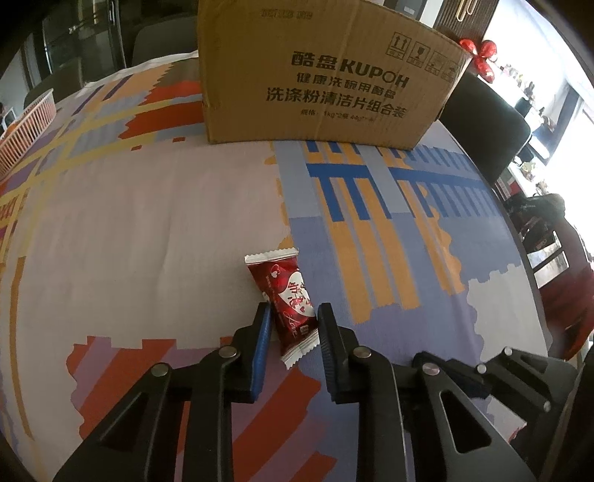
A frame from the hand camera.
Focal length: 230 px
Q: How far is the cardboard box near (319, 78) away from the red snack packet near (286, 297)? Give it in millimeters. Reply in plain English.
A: The straight-line distance between the cardboard box near (319, 78) and the red snack packet near (286, 297) is 161 millimetres.
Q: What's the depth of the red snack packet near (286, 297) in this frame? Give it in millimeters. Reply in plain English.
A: Along the camera's viewing axis, the red snack packet near (286, 297) is 119 millimetres out.
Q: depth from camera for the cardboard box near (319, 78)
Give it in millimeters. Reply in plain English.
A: The distance between the lens and the cardboard box near (319, 78) is 138 millimetres.
